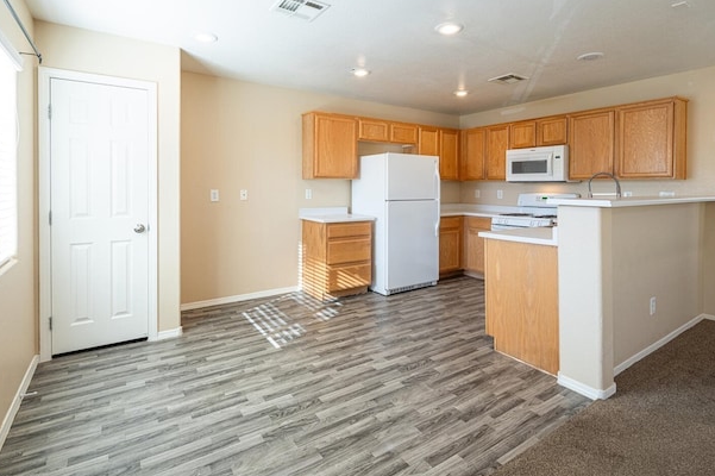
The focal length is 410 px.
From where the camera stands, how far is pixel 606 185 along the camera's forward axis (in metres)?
4.78

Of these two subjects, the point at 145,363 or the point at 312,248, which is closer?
the point at 145,363

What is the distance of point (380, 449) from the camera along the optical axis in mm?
1912

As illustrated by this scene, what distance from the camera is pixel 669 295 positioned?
127 inches

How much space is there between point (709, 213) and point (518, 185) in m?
2.25

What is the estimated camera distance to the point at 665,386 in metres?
2.49

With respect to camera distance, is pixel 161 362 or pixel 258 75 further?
pixel 258 75

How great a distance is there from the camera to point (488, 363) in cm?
285

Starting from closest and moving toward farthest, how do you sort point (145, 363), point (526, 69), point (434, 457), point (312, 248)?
point (434, 457) < point (145, 363) < point (526, 69) < point (312, 248)

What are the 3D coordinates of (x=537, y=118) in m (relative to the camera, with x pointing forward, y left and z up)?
(5.17, -2.26, 1.50)

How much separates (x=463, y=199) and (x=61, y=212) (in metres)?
5.27

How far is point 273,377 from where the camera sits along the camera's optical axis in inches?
106

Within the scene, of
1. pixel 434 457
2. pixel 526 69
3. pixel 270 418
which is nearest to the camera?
pixel 434 457

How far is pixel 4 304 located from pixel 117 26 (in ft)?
6.74

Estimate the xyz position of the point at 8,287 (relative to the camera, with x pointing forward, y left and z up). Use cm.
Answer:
(222, 185, -26)

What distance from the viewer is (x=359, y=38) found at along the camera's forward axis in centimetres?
324

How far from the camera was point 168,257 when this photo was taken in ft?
11.2

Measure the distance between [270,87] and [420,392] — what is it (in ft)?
12.1

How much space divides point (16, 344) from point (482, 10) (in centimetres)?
349

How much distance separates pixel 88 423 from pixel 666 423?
9.87 feet

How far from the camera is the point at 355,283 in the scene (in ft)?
15.6

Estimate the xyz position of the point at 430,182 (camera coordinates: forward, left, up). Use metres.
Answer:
(5.15, -0.91, 0.69)

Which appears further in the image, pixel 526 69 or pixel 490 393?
pixel 526 69
